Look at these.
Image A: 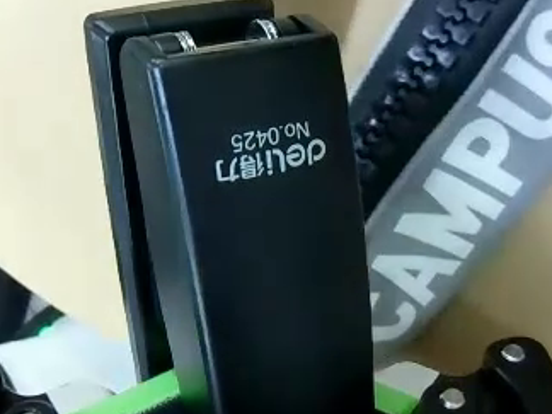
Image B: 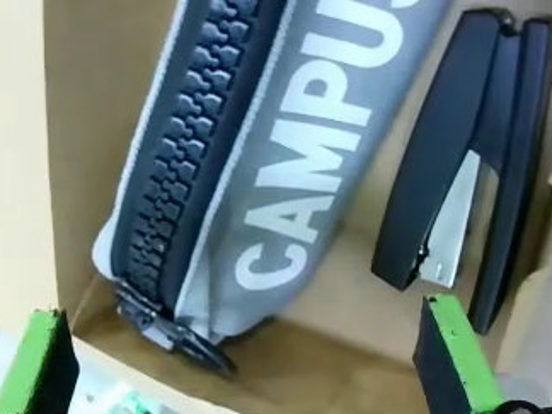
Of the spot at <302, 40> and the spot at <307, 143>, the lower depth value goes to the spot at <302, 40>.
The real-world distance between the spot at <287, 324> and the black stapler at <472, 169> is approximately 12.6 cm.
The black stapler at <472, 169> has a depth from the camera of 23.7 cm.
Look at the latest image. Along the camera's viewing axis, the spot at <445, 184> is 23.4 cm out.
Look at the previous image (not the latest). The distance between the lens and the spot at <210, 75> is 8.6 cm.
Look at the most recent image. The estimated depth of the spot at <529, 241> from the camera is 23.1 cm.
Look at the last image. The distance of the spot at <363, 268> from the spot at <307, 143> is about 7.9 cm.
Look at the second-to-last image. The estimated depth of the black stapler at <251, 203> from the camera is 9.1 cm.
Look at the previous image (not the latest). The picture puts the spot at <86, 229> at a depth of 26.9 cm.
